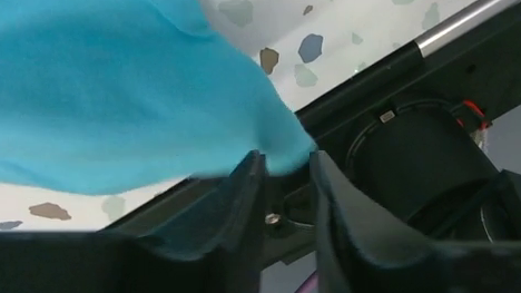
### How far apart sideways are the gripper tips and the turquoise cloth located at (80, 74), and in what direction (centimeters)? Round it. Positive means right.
-8

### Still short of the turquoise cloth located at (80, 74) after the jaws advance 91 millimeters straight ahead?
no

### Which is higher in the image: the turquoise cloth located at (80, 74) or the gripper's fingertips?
the turquoise cloth located at (80, 74)

